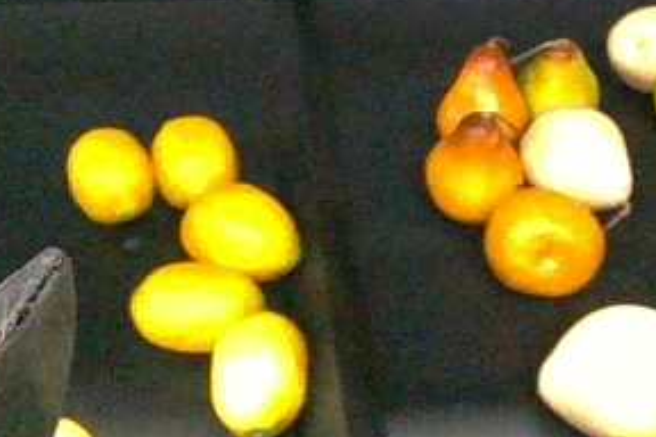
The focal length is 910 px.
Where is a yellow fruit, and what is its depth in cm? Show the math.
Position in the image: (185, 303)
Endpoints: (130, 307), (263, 307)
Size in pixels = 263 - 130 = 133 px
Physical size ≈ 8.6 cm
Depth = focal length × physical size / size in pixels = 910 × 8.6 / 133 = 58.8 cm
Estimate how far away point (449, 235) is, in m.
0.686
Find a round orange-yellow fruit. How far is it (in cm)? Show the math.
Position in the image: (540, 235)
Endpoints: (485, 228), (605, 258)
Size in pixels = √((605 - 485)² + (258 - 228)²) = 124 px
Physical size ≈ 8.4 cm
Depth = focal length × physical size / size in pixels = 910 × 8.4 / 124 = 61.6 cm
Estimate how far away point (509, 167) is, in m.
0.685
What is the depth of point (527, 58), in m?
0.855
